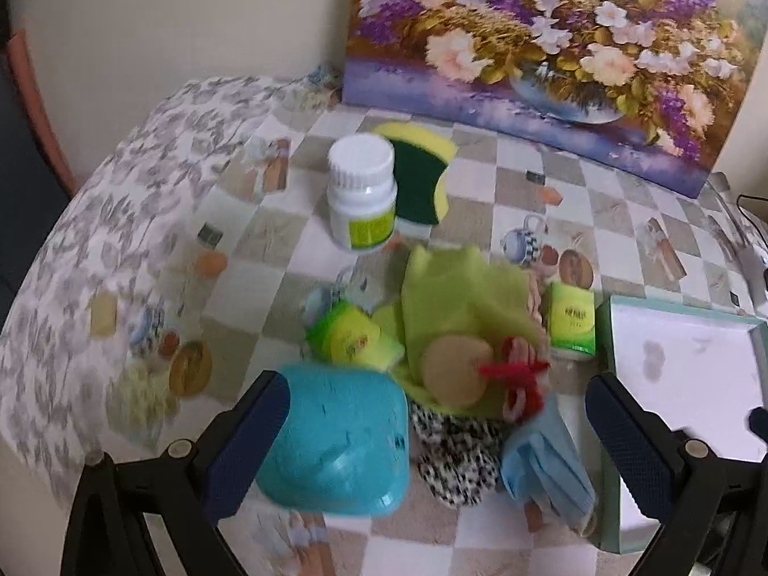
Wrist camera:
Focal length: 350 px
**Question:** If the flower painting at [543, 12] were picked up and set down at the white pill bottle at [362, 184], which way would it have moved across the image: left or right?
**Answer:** left

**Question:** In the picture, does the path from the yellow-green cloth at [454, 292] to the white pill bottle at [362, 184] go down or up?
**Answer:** up

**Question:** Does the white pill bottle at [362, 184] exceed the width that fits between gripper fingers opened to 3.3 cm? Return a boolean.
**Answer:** true

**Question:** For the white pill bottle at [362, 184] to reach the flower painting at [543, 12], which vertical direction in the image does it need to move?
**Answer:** up

